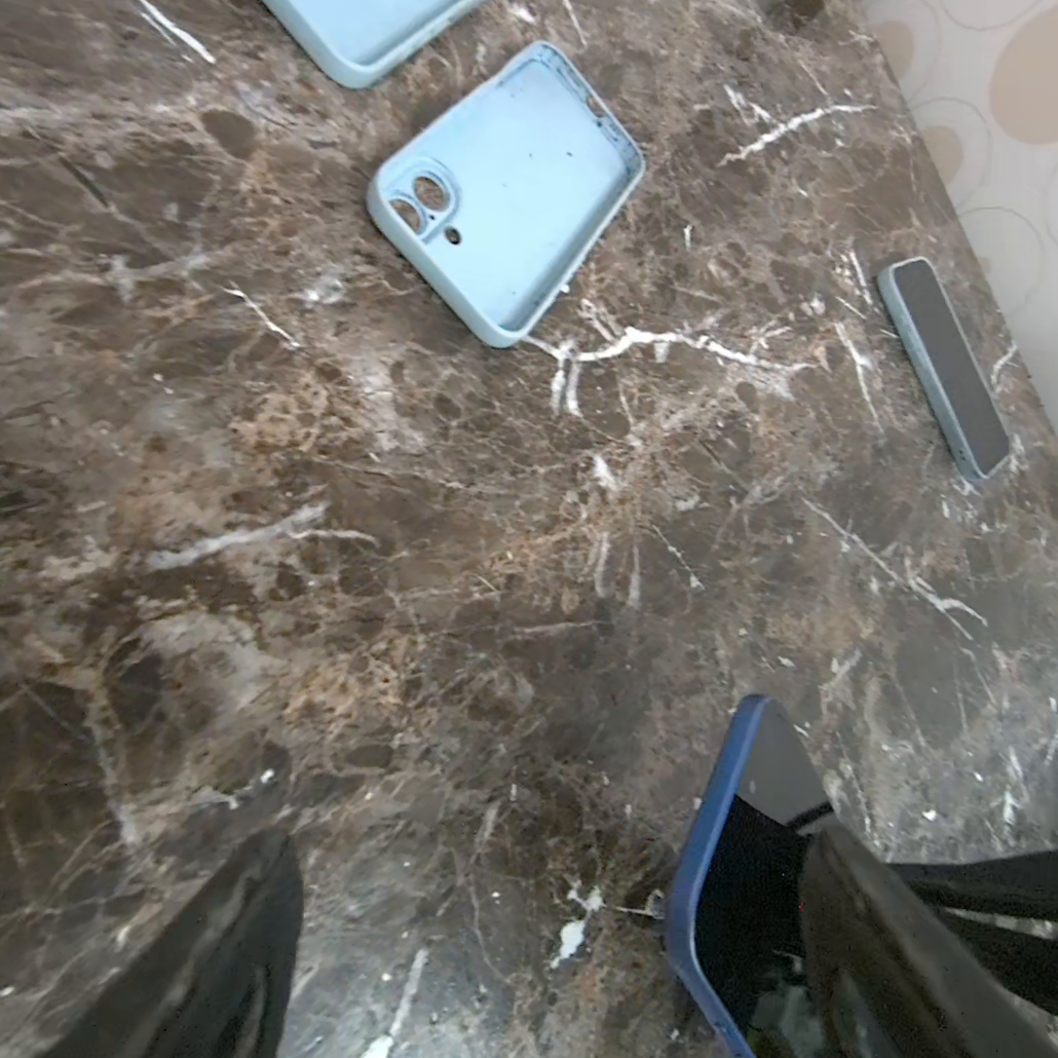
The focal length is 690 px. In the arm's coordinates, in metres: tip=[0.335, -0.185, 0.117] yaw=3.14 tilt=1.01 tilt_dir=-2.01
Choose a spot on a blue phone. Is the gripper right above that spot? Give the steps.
Blue phone: pixel (719, 882)
Spot straight below the gripper: (305, 839)
Gap right in the image ≈ 0.078 m
Gap up in the image ≈ -0.009 m
Image right, in the arm's axes = (cos(yaw), sin(yaw)) = (cos(3.14), sin(3.14)) = (-1.000, 0.002)
Image up, in the arm's axes = (-sin(yaw), cos(yaw)) = (-0.002, -1.000)
Move = gap right × image right + gap up × image up = 0.078 × (-1.000, 0.002) + (-0.009) × (-0.002, -1.000) = (-0.078, 0.009) m
Target = tip + move = (0.335, -0.185) + (-0.078, 0.009) = (0.257, -0.176) m
Distance to move = √((-0.078)² + 0.009²) = 0.079 m
Lined up (within 0.02 m)? 0.079 ≥ 0.02, so no
